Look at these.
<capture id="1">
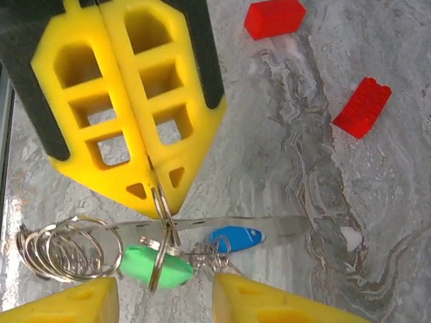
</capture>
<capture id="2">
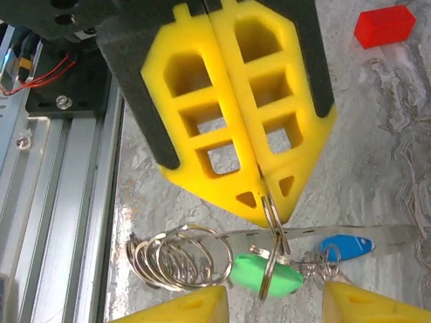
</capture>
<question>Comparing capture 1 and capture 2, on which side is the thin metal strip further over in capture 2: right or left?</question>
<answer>Right.</answer>
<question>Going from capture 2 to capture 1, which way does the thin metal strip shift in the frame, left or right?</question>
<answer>Left.</answer>
